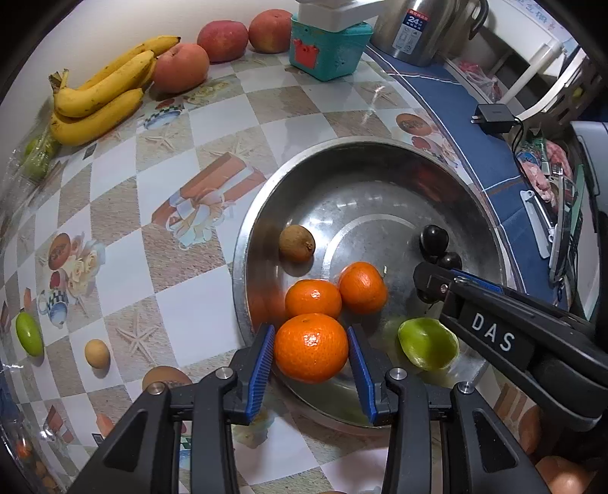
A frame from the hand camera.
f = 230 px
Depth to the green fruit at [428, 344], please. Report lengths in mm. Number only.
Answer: 142
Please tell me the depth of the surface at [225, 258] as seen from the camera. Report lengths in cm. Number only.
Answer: 16.7
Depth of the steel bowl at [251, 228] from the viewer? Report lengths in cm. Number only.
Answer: 14.1
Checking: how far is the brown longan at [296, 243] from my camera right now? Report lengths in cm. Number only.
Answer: 15.2
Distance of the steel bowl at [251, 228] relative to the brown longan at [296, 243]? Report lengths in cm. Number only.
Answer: 3.1
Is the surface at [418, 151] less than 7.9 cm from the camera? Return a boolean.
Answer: False
